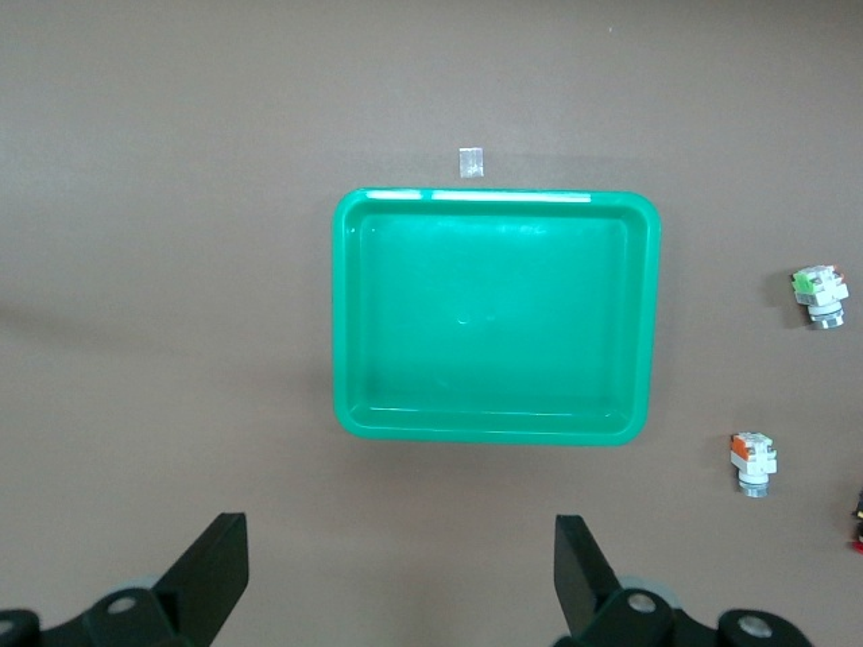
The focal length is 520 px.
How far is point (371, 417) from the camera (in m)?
0.573
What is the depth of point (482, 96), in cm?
53.5
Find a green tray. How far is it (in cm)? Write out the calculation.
Pixel: (495, 318)
Opposite edges: (331, 313), (654, 319)
Apparent span = √((654 − 331)² + (319 − 313)²) = 323 px
Actual span ≈ 33.6 cm
Distance from the camera = focal length × actual span ÷ apparent span = 520 × 33.6 ÷ 323 = 54.1 cm
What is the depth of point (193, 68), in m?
0.544
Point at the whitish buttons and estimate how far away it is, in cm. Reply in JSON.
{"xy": [753, 461], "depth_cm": 55.3}
